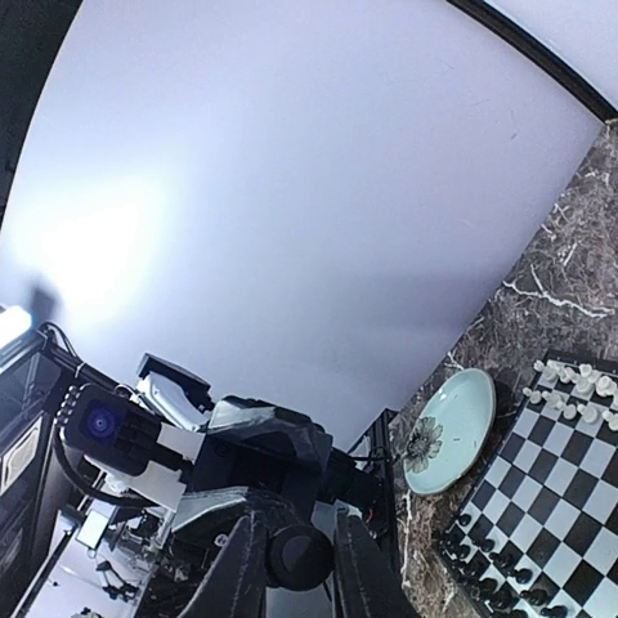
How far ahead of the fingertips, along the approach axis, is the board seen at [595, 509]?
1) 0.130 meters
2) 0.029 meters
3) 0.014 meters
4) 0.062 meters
1
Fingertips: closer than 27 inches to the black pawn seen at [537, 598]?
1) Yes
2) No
1
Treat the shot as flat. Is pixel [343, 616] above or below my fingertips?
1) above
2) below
2
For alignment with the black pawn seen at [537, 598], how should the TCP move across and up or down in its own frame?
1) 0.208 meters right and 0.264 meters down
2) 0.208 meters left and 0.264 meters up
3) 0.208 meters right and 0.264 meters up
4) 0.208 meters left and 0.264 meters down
1
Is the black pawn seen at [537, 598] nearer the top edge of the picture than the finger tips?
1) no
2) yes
1
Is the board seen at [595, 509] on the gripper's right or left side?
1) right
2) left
1
